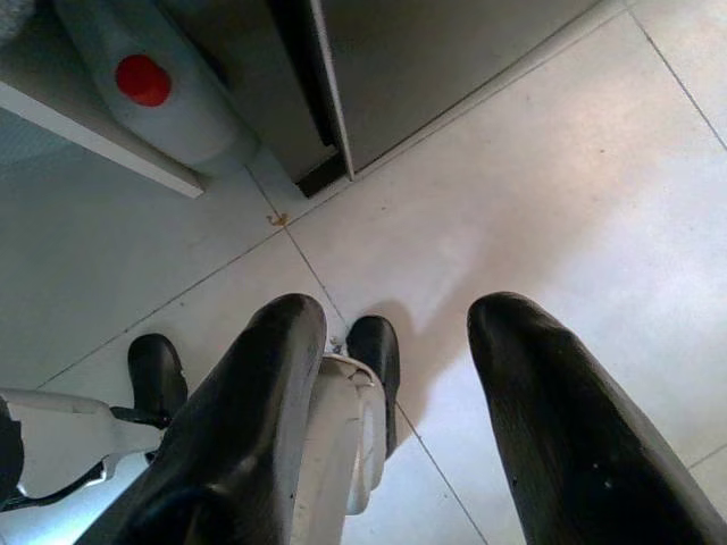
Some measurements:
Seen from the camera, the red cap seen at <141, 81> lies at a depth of 17 inches.
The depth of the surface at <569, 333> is 3 inches.
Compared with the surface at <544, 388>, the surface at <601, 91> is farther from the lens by 23 inches.
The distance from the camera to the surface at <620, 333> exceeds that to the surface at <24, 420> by 12 inches.
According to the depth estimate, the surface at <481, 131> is 26 inches from the camera.
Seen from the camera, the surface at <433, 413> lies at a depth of 25 inches.
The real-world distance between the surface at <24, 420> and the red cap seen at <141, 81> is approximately 12 inches.
